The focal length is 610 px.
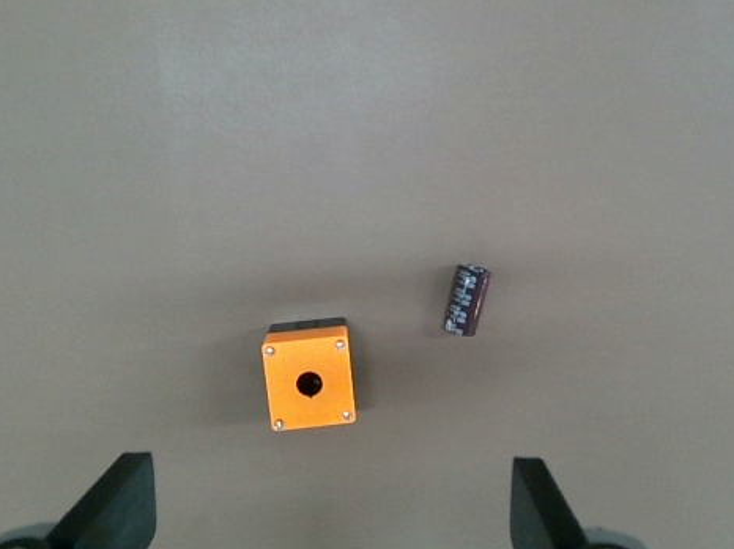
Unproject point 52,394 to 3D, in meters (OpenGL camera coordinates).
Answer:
(-0.291, -0.111, -0.572)

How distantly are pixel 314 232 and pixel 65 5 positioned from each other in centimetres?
28.3

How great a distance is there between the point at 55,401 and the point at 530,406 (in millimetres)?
450

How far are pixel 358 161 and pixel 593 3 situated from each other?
251mm

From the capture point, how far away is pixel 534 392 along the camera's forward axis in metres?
0.596

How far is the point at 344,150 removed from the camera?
21.27 inches

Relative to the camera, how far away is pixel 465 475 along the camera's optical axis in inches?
24.03

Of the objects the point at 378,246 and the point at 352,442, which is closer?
the point at 378,246

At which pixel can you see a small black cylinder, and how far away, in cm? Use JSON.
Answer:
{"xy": [462, 299], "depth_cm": 54.9}

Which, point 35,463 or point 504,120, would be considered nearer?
point 504,120

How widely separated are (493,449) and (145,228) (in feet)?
1.285

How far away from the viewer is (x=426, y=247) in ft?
1.844

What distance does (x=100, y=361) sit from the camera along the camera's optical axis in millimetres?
568

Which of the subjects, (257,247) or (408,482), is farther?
(408,482)

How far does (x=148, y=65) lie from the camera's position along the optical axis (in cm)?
51.8

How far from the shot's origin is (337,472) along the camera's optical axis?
0.603 m

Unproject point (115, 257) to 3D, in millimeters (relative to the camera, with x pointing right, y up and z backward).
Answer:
(-225, 16, -549)

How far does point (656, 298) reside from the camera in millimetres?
583
